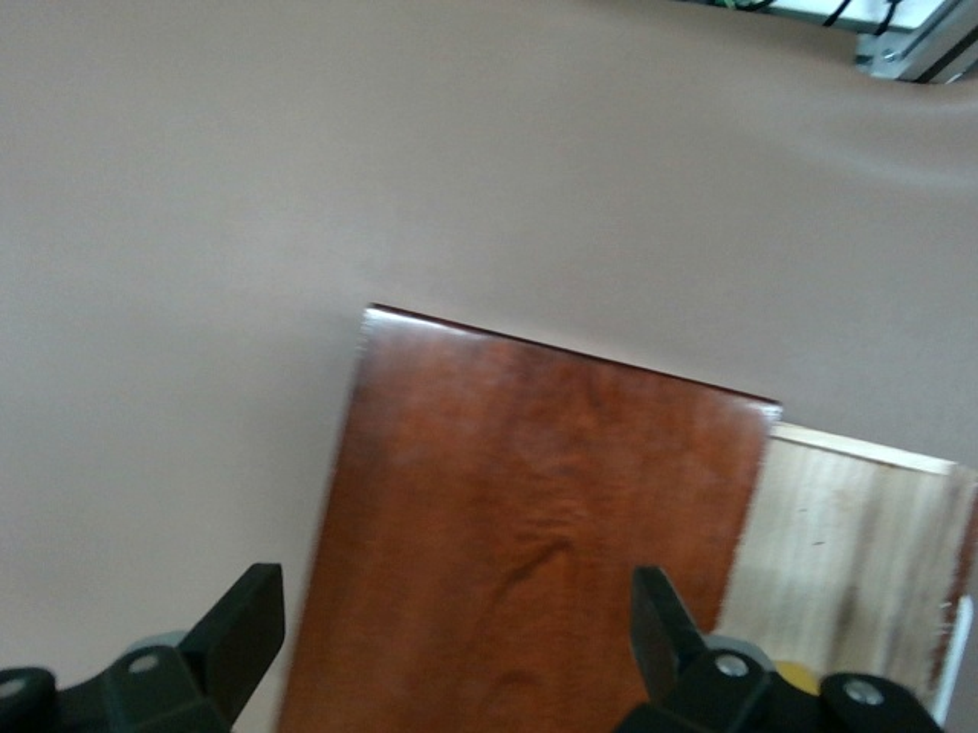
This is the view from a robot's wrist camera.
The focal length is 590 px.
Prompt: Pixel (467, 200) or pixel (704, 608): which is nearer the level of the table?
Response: pixel (467, 200)

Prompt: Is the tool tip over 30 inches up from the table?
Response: nope

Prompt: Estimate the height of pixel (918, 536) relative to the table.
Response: approximately 5.8 inches

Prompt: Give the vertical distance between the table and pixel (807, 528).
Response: approximately 4.7 inches

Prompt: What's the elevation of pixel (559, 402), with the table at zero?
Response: approximately 8.4 inches

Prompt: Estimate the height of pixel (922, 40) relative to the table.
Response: approximately 1.4 inches

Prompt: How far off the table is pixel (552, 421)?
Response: approximately 8.4 inches

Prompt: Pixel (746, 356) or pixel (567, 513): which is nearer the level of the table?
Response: pixel (746, 356)

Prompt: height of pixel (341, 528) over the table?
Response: approximately 8.3 inches

